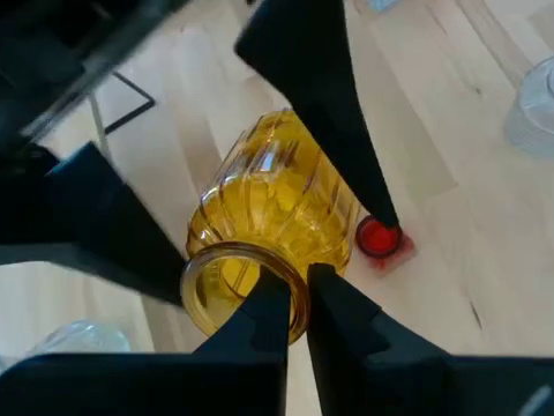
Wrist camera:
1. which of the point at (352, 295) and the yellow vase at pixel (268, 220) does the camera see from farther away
Checking the point at (352, 295) against the yellow vase at pixel (268, 220), the farther from the camera turns out to be the yellow vase at pixel (268, 220).
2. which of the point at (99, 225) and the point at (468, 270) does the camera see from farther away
Checking the point at (99, 225) against the point at (468, 270), the farther from the camera turns out to be the point at (468, 270).
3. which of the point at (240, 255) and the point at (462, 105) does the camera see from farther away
Checking the point at (240, 255) against the point at (462, 105), the farther from the camera turns out to be the point at (462, 105).
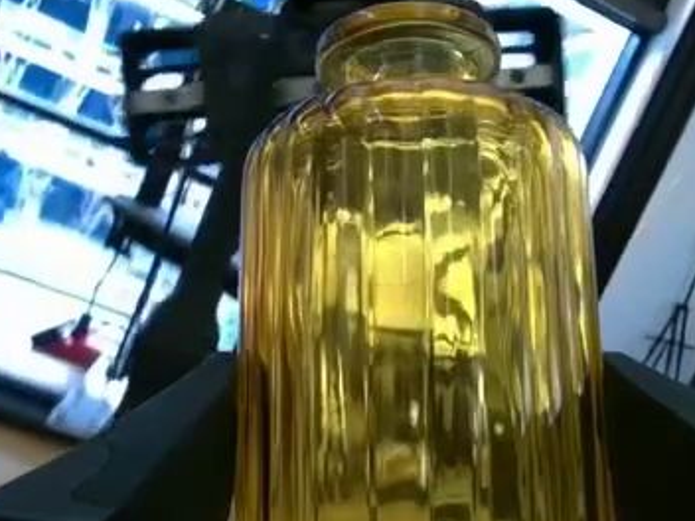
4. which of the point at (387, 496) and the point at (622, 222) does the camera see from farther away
Checking the point at (387, 496) against the point at (622, 222), the farther from the camera turns out to be the point at (622, 222).
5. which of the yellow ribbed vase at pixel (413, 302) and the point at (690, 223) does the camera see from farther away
Checking the yellow ribbed vase at pixel (413, 302) against the point at (690, 223), the farther from the camera turns out to be the point at (690, 223).
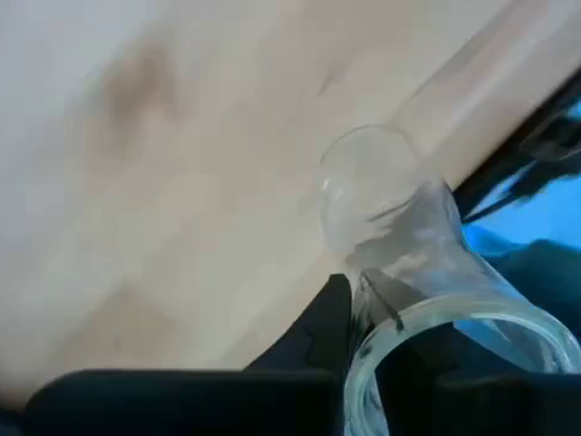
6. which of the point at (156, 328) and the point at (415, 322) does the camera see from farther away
Checking the point at (156, 328) against the point at (415, 322), the farther from the camera turns out to be the point at (156, 328).
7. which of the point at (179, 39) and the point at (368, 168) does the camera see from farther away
Checking the point at (179, 39) against the point at (368, 168), the farther from the camera turns out to be the point at (368, 168).
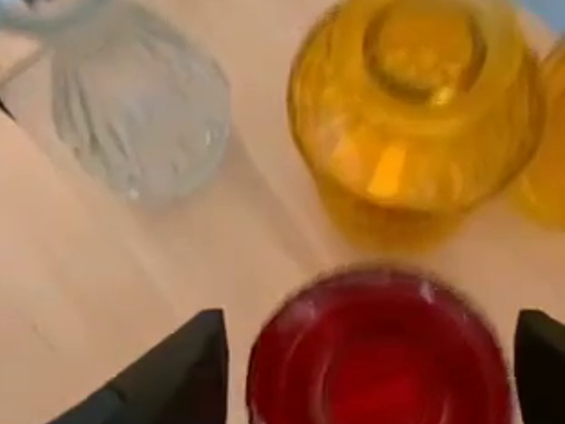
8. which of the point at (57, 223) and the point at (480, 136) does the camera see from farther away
Checking the point at (57, 223) against the point at (480, 136), the farther from the camera turns out to be the point at (57, 223).
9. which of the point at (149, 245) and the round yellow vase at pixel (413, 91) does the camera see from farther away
Checking the point at (149, 245) against the round yellow vase at pixel (413, 91), the farther from the camera turns out to be the point at (149, 245).
